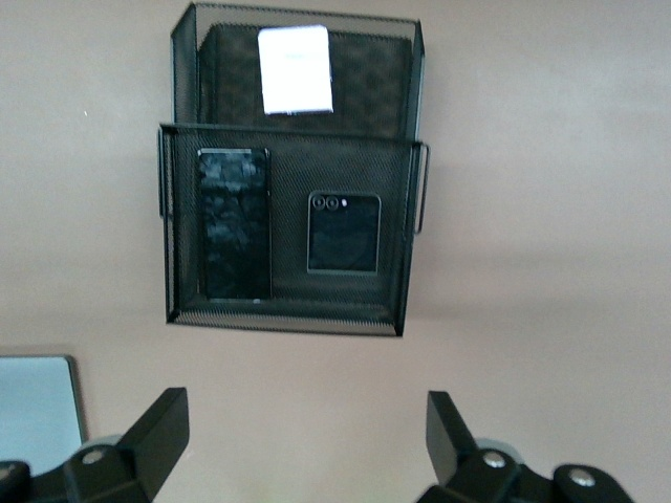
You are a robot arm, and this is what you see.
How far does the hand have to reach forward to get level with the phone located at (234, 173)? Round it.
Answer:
around 26 cm
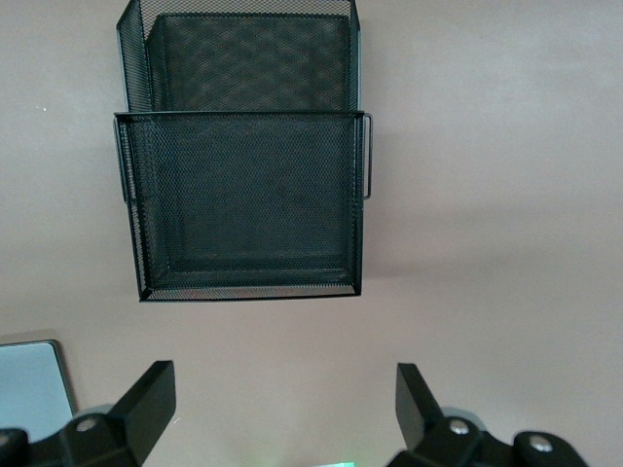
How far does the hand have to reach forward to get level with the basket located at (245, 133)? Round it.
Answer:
around 31 cm
